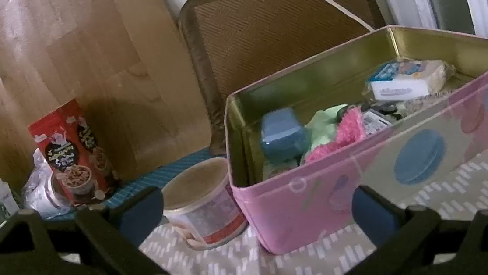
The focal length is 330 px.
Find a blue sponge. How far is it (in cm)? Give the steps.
Pixel: (281, 135)
Edges: (260, 141), (307, 129)
Apparent span = √((307 − 260)² + (141 − 129)²) = 49 px
Physical span ≈ 5.1 cm
Distance from the camera = focal length × physical span / apparent span = 330 × 5.1 / 49 = 34.3 cm
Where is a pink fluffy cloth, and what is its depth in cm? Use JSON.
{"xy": [346, 133], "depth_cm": 24.8}
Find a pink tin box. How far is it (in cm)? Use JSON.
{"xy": [374, 177], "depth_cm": 23.1}
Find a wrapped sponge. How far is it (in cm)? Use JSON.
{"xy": [407, 85], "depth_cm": 36.6}
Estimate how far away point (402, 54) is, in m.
0.50
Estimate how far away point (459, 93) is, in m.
0.22
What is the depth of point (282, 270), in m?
0.23
